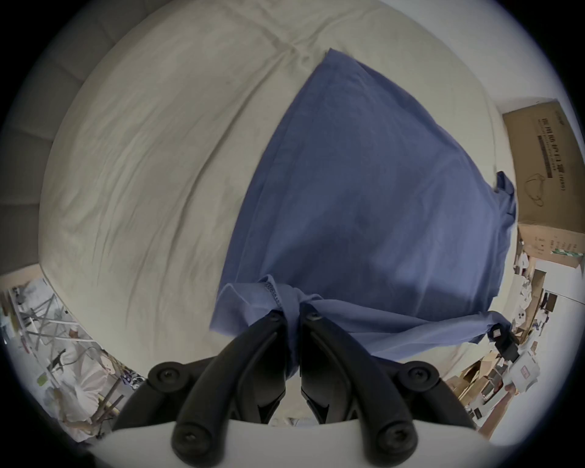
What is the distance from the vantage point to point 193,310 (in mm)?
150

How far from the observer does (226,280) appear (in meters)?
0.151

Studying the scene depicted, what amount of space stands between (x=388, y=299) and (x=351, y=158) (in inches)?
6.21

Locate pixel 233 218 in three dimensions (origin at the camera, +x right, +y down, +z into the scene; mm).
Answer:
(-52, -14, 148)

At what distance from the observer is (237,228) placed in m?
0.149

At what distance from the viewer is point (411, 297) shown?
0.172 m

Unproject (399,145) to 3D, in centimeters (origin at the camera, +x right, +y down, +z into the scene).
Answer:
(12.4, -10.4, 16.0)

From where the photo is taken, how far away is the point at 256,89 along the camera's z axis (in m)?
0.138

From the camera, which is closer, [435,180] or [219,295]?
[219,295]

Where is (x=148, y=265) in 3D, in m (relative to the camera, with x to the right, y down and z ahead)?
(-0.153, 0.032, 0.140)

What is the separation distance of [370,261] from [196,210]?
0.580ft

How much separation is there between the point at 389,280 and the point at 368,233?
0.060m

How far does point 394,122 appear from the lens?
157mm

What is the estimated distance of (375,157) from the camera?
0.517 feet

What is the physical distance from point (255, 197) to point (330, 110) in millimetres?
121

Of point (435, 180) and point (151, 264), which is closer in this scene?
point (151, 264)

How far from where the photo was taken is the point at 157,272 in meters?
0.143

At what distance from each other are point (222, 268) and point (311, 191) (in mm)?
107

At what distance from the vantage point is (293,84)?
0.141 meters

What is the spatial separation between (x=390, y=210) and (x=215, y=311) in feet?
0.683
